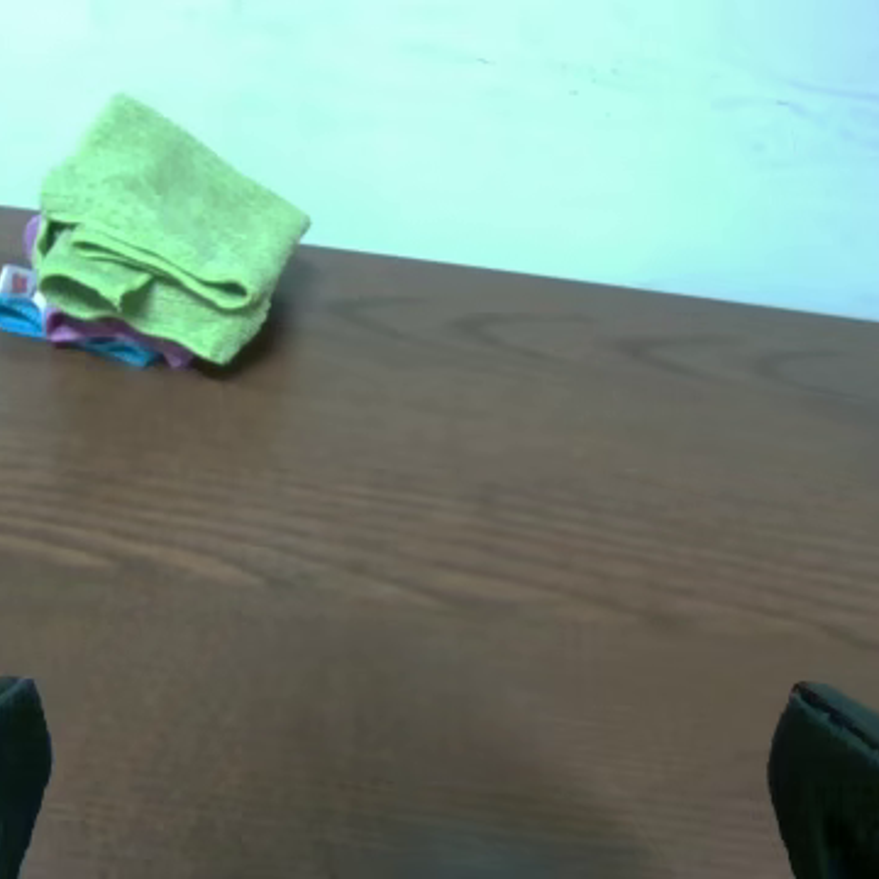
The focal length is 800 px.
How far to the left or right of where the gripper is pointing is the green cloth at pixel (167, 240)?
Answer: Roughly 123 mm left for the green cloth.
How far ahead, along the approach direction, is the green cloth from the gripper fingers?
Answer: 343 mm or so.
